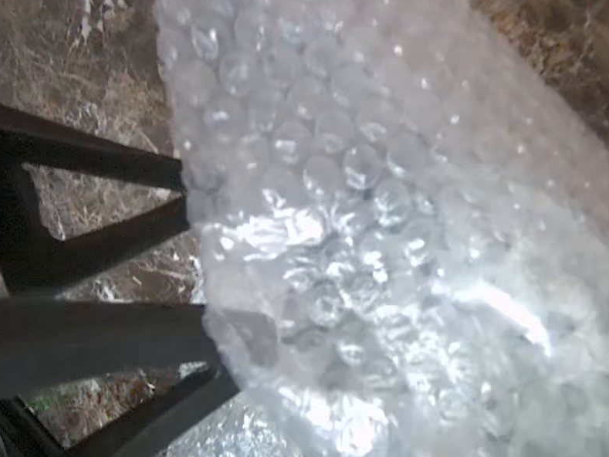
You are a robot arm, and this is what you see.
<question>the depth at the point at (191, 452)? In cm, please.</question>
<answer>29.6</answer>
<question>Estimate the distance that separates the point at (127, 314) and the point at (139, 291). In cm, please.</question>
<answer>19.6</answer>
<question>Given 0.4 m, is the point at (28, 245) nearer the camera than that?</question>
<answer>Yep</answer>
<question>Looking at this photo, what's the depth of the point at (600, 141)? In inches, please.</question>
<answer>6.1</answer>
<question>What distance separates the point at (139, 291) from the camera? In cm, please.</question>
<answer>31.5</answer>
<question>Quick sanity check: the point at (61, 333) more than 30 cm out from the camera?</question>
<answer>Nope</answer>
